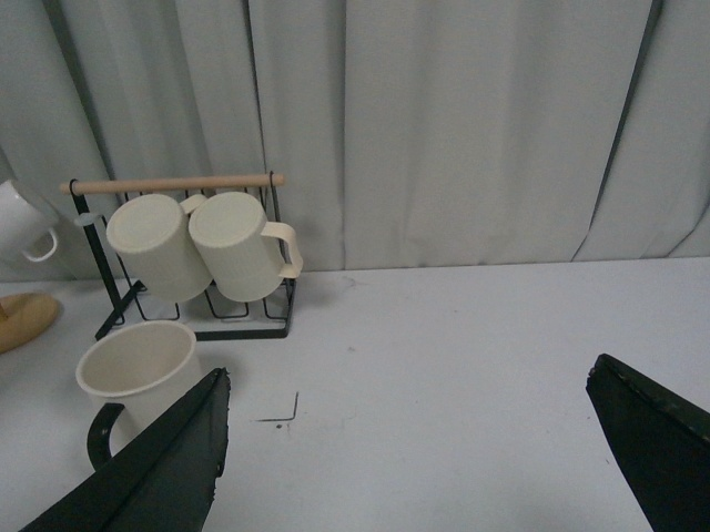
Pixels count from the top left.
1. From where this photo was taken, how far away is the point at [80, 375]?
346mm.
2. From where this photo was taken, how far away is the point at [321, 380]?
462mm.
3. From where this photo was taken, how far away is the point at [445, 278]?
628mm.
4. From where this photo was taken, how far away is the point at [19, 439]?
407mm.
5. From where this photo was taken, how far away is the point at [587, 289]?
594mm.
